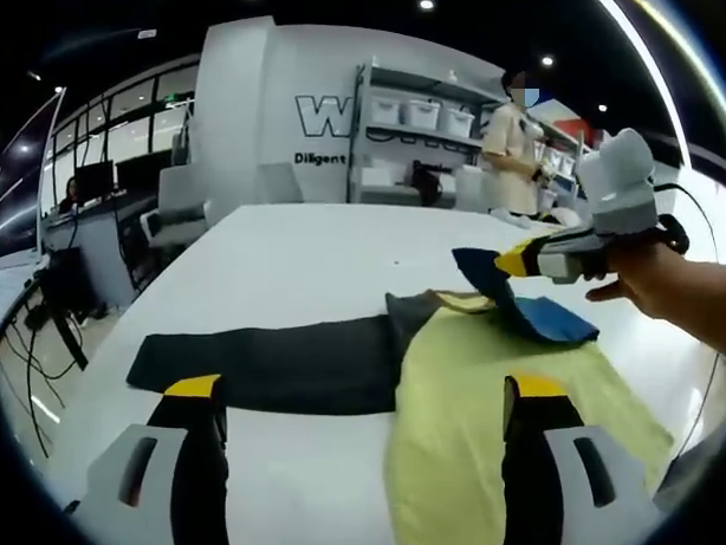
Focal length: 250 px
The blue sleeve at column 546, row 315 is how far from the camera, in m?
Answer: Estimated at 0.324 m.
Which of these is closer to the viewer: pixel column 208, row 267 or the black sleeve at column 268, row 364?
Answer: Pretty sure it's the black sleeve at column 268, row 364.
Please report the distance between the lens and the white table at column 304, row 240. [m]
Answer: I'd estimate 0.578 m.
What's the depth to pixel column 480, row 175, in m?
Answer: 2.091 m.
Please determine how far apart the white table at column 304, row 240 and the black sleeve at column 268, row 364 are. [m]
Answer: I get 0.387 m.
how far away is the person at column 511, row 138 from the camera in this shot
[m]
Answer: 1.071 m.
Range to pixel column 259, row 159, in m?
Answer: Maybe 2.156 m.
